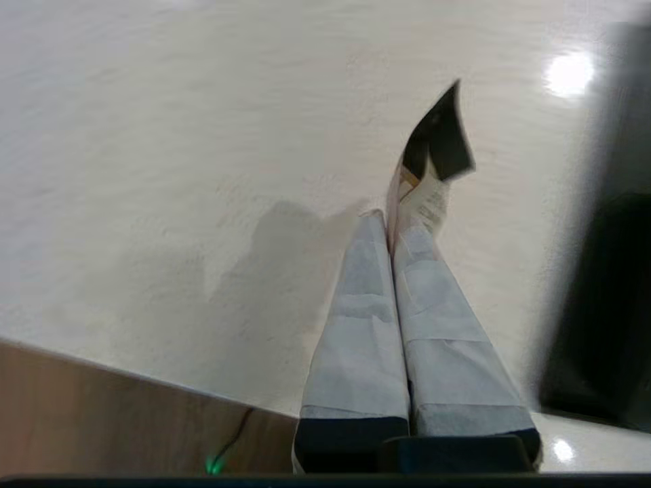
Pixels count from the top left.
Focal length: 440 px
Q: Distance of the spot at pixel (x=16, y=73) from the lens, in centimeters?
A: 29.2 cm
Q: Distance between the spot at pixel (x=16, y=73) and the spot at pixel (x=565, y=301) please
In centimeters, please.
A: 38.2 cm
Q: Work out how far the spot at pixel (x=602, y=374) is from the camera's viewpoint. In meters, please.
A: 0.261 m
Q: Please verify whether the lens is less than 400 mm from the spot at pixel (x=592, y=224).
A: yes
